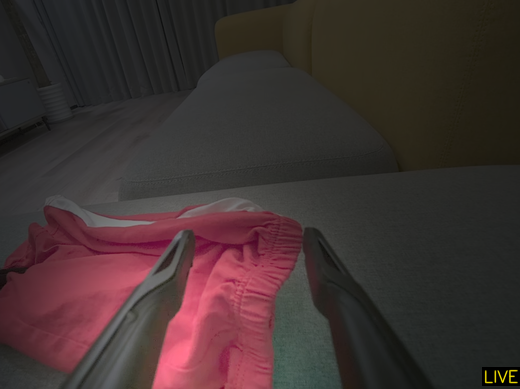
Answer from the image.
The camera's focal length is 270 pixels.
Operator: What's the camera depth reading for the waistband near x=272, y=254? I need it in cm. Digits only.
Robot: 14.4
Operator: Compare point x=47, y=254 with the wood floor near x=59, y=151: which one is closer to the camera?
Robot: point x=47, y=254
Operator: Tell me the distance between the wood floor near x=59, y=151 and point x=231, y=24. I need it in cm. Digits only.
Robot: 184.6
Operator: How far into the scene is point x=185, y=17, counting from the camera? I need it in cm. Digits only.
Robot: 309.7
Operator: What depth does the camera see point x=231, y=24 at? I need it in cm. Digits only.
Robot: 253.4
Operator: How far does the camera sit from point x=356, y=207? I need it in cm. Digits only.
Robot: 27.6
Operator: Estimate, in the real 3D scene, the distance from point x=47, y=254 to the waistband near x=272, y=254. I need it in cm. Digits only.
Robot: 22.0
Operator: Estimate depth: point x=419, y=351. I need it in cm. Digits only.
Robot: 14.6
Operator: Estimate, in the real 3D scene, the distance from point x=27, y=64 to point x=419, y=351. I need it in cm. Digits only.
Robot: 388.2
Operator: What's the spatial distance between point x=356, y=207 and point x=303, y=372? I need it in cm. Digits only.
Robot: 17.6
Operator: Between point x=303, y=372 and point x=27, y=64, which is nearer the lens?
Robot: point x=303, y=372
